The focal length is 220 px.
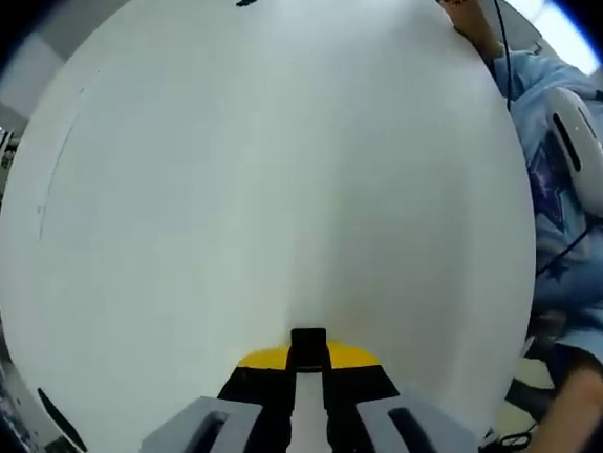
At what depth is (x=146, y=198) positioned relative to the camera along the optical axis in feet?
0.427

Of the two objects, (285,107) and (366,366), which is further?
(285,107)

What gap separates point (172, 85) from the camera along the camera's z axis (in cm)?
15.0

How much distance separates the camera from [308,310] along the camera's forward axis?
0.118 metres

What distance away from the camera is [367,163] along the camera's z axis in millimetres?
134

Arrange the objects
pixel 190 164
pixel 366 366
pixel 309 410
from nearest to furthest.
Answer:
1. pixel 366 366
2. pixel 309 410
3. pixel 190 164

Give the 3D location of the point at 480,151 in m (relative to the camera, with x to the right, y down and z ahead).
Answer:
(0.155, -0.069, 0.138)

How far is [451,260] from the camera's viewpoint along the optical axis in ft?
0.402

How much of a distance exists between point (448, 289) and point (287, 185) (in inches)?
4.90

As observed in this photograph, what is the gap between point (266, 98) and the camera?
143 mm

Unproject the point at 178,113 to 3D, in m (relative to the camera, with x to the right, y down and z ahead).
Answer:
(-0.098, -0.093, 0.143)

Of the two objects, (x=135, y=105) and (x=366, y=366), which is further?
(x=135, y=105)

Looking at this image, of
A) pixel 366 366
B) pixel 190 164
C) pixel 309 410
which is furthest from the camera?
pixel 190 164

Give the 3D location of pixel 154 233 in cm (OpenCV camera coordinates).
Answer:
(-9.9, 0.3, 12.6)

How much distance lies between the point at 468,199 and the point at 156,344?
24.6cm

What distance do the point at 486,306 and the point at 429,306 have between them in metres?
0.059

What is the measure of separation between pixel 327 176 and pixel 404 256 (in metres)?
0.067

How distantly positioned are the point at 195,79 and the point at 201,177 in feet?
0.350

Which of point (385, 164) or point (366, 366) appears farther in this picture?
point (385, 164)

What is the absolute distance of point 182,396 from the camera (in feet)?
0.348

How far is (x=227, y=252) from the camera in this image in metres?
0.124

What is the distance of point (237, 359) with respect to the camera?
4.45 inches

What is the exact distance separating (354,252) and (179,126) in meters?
0.156
